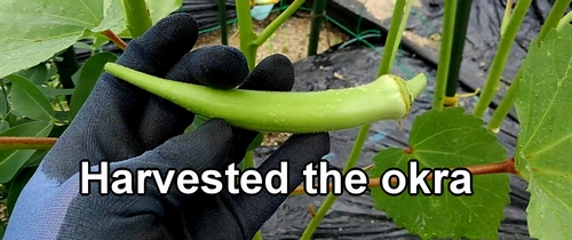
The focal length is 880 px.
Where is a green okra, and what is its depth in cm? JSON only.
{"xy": [286, 102], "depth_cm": 39.0}
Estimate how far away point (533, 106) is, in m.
0.386
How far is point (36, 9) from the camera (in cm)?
40.5
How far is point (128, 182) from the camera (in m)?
0.345
